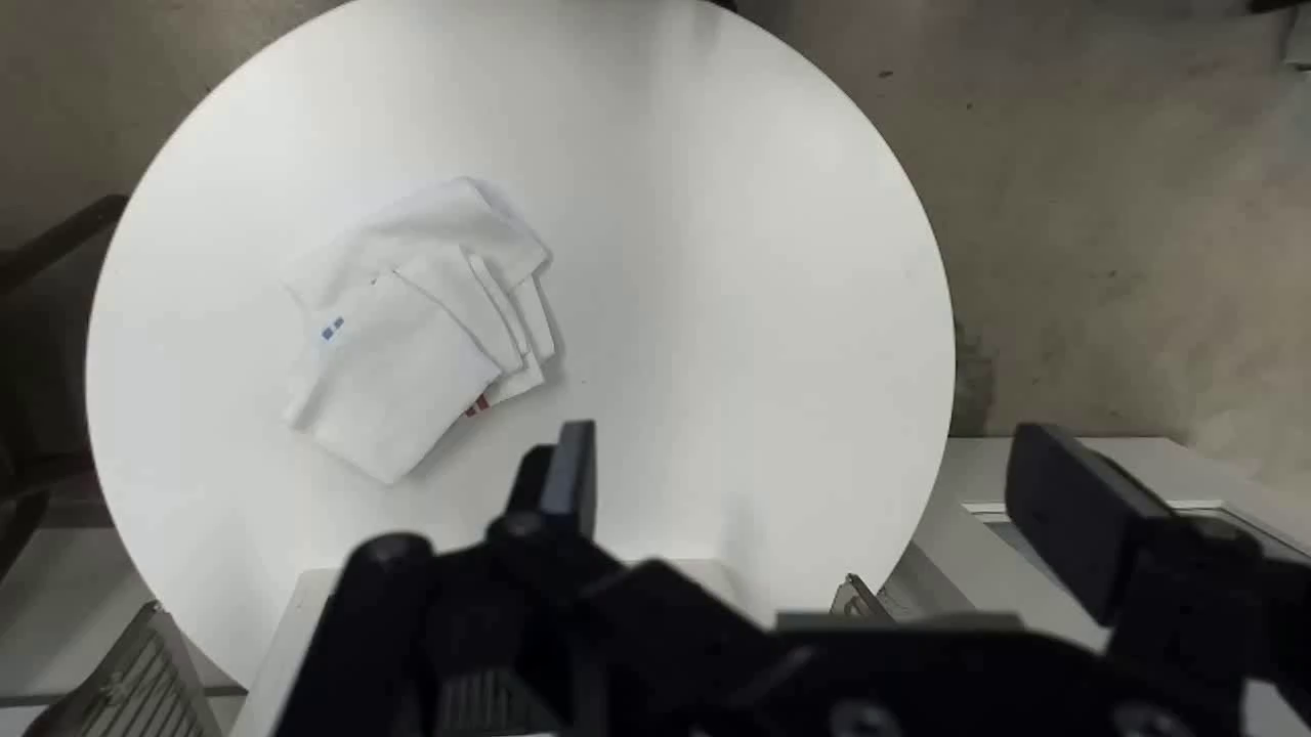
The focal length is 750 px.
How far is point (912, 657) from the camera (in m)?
0.092
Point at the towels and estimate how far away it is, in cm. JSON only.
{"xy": [398, 380], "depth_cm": 70.6}
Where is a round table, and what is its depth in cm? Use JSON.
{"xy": [767, 256], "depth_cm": 76.2}
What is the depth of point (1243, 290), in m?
1.506
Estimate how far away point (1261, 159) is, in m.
1.425
